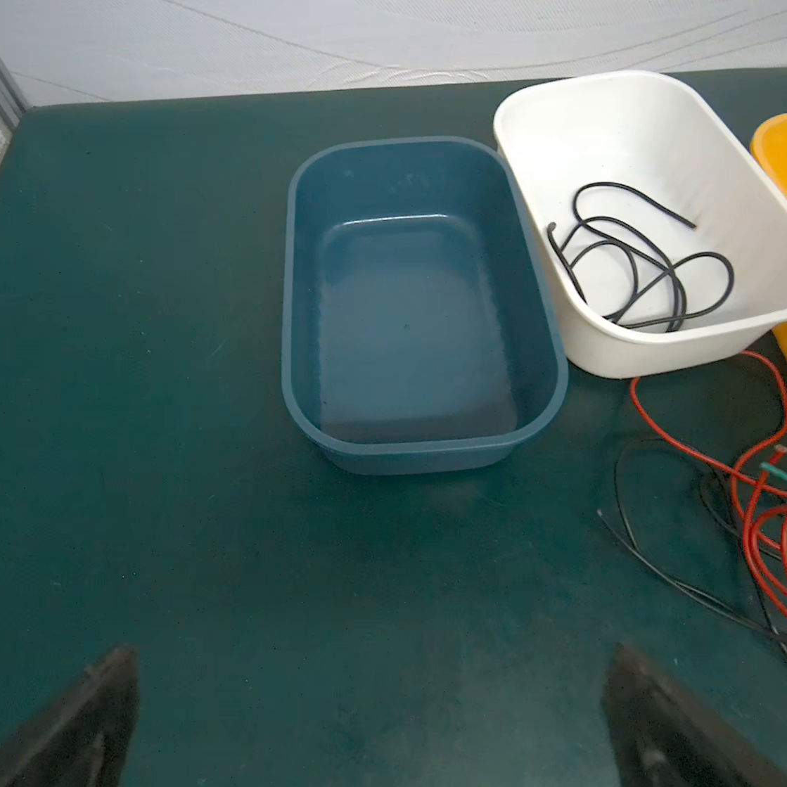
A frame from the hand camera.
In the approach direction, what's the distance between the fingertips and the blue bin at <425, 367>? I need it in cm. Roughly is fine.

It's 26 cm.

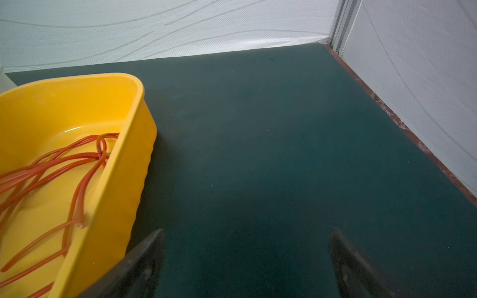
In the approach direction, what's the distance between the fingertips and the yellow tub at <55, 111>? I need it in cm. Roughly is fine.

It's 14 cm.

